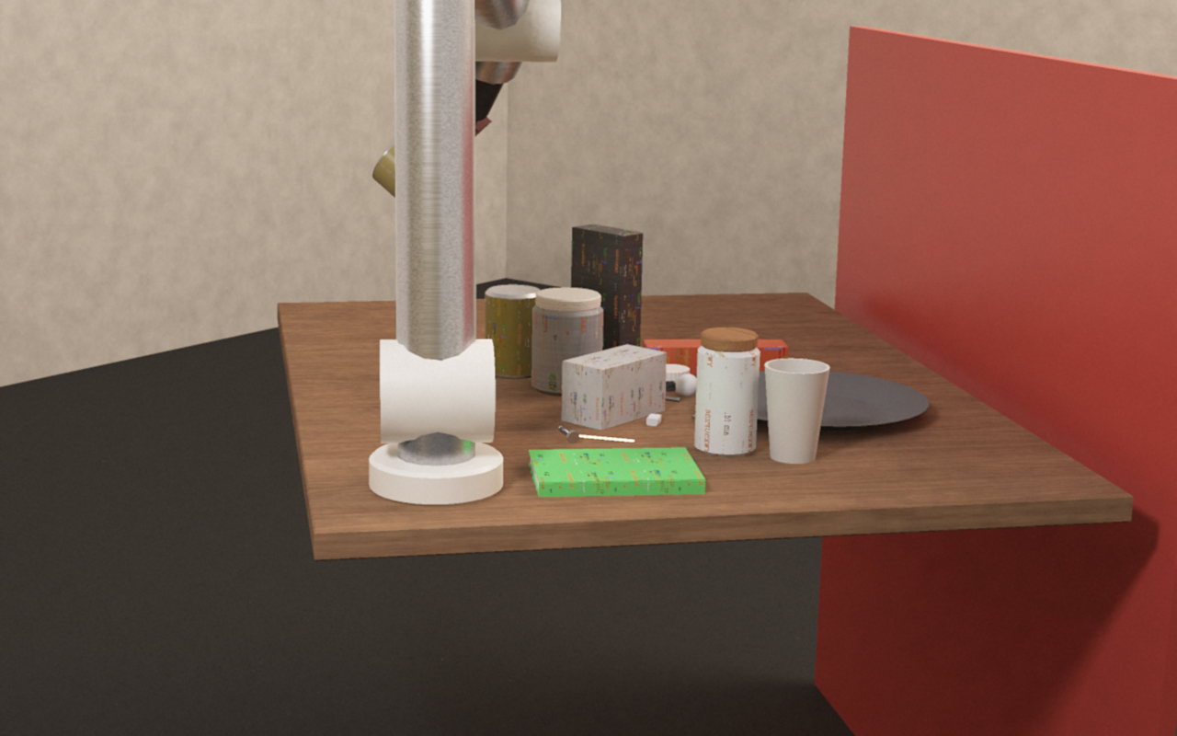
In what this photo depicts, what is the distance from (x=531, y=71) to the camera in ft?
20.945

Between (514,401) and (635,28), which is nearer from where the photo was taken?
(514,401)

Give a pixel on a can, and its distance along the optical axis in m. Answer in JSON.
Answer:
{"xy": [510, 328], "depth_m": 2.286}

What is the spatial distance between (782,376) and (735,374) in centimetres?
5.2

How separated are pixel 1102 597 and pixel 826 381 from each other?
42.5cm

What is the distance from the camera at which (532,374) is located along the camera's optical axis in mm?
2243

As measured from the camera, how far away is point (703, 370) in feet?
6.443

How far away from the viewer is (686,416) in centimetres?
214.6

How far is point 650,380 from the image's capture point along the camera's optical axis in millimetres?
2133

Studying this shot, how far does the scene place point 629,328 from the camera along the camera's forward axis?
7.638 feet

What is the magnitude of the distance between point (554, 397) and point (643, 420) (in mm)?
145

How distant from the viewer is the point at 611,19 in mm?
6138

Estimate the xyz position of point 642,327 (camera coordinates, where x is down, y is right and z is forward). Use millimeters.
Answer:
(-60, 78, 2626)

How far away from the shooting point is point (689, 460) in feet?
6.275

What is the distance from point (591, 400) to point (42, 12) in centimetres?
330.1

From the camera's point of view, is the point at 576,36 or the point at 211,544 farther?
the point at 576,36

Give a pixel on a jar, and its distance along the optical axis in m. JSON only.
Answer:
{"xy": [726, 392], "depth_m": 1.955}

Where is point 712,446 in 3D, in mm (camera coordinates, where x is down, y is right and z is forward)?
(86, 136, 1974)

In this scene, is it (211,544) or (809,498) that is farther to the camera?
(211,544)
